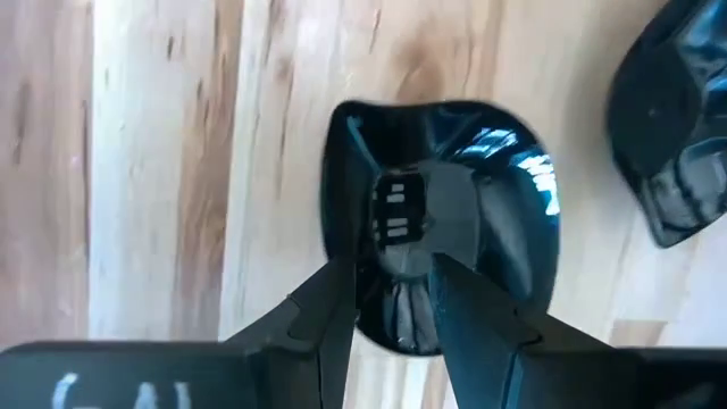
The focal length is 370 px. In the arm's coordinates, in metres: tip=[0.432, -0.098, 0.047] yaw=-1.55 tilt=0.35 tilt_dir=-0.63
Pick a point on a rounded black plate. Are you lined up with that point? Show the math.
Rounded black plate: at (456, 216)
Where the gripper would land: (394, 267)
Offset right in the picture ≈ 0.019 m
Offset up in the picture ≈ 0.016 m
Picture right, in the arm's axes = (cos(yaw), sin(yaw)) = (cos(-1.55), sin(-1.55)) = (0.021, -1.000)
Picture up, in the arm's axes = (-sin(yaw), cos(yaw)) = (1.000, 0.021)
Move = offset right × picture right + offset up × picture up = 0.019 × (0.021, -1.000) + 0.016 × (1.000, 0.021) = (0.016, -0.019) m
Target = tip + move = (0.432, -0.098) + (0.016, -0.019) = (0.448, -0.117) m
Length of the move = √(0.016² + (-0.019)²) = 0.025 m
Lined up (within 0.02 m)? 0.025 ≥ 0.02, so no
